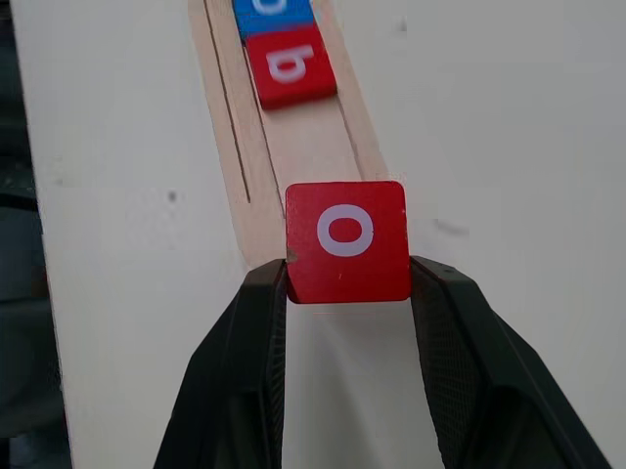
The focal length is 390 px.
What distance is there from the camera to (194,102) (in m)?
0.162

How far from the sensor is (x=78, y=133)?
0.160 metres

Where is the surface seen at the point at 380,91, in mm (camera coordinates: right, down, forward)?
(31, -61, 164)

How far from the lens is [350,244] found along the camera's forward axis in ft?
0.309

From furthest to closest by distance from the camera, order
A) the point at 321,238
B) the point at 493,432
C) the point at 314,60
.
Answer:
the point at 314,60 → the point at 321,238 → the point at 493,432

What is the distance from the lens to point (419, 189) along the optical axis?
15.5cm

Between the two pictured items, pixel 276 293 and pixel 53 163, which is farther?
pixel 53 163

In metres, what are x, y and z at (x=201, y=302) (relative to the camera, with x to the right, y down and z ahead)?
(-0.040, 0.026, 0.145)

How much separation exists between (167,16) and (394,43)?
0.102 meters

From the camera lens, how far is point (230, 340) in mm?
67

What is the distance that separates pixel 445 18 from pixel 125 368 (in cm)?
19.9

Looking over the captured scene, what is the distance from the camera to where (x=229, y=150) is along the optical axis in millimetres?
152

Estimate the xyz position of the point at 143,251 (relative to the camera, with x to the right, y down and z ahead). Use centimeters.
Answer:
(-6.4, 0.7, 14.9)

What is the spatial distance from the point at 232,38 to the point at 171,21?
3.8cm

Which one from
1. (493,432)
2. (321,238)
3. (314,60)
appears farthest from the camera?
(314,60)

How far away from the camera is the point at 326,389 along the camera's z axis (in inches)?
5.30

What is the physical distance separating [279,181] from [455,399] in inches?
3.86

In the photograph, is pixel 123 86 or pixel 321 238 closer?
pixel 321 238

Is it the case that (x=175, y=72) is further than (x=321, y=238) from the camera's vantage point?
Yes

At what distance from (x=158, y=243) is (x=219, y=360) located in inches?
3.85

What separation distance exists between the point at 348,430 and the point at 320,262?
74mm

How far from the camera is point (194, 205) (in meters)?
0.153

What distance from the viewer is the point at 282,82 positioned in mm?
136
